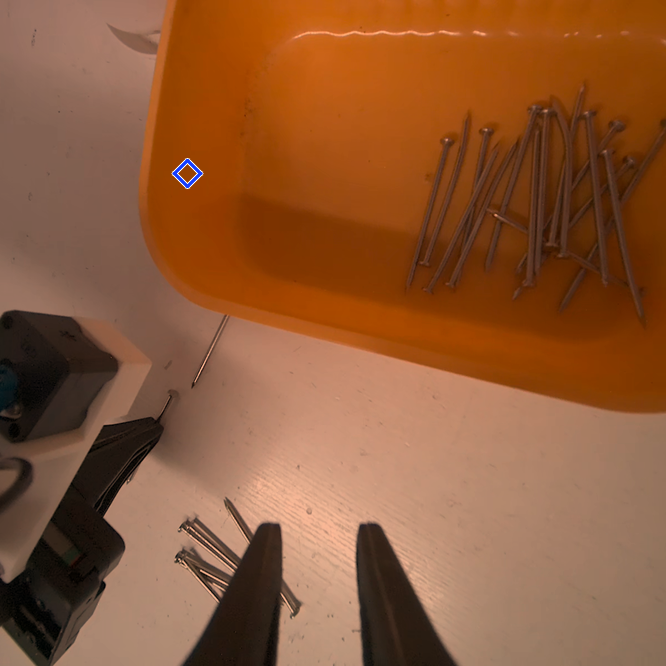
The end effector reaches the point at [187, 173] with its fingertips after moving 67 mm left, 69 mm up and 138 mm forward.
